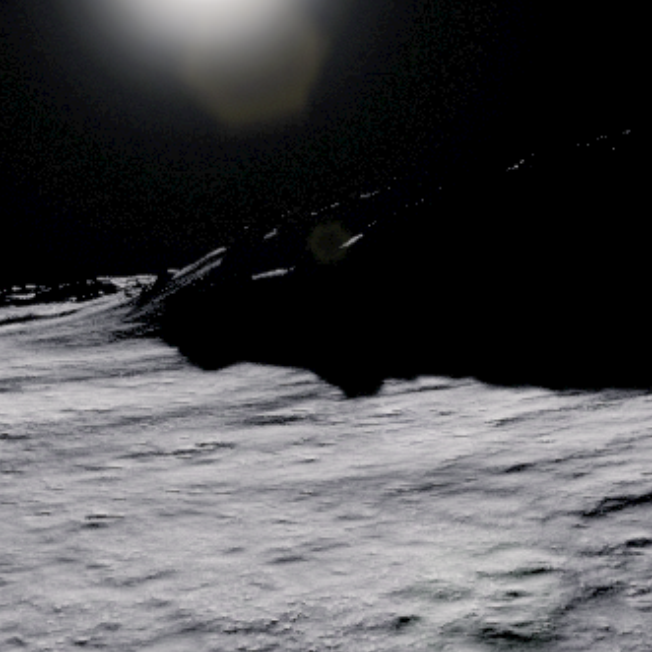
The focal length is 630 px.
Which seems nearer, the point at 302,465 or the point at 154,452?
the point at 302,465

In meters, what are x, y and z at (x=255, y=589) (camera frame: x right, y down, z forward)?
(-1.10, 4.26, 10.19)

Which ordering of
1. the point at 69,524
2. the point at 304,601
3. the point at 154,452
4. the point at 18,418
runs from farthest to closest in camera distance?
the point at 18,418 > the point at 154,452 > the point at 69,524 > the point at 304,601

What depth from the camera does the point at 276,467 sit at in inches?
663

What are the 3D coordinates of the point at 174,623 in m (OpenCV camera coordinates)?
(-2.18, 4.37, 9.36)

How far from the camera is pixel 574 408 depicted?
720 inches

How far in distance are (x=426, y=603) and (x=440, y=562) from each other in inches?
54.1

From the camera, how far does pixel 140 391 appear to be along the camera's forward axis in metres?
31.7

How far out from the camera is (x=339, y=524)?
12.6 meters

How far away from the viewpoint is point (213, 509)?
46.5ft

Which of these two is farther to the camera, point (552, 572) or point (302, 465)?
point (302, 465)

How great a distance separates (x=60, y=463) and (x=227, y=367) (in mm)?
17823

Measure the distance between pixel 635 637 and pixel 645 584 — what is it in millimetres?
1467

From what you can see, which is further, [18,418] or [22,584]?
[18,418]

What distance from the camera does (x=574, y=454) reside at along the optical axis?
14720 mm

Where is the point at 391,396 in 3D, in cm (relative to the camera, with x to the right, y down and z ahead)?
(252, 276, 2372)

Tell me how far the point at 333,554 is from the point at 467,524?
267 cm

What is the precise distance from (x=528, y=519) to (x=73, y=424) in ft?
61.4

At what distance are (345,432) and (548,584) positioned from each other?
10.6 meters

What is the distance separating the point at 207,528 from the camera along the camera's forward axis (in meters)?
13.0

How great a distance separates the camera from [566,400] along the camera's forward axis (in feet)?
63.0

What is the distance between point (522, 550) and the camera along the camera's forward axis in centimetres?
1064

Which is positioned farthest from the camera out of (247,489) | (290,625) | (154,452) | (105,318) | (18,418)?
(105,318)
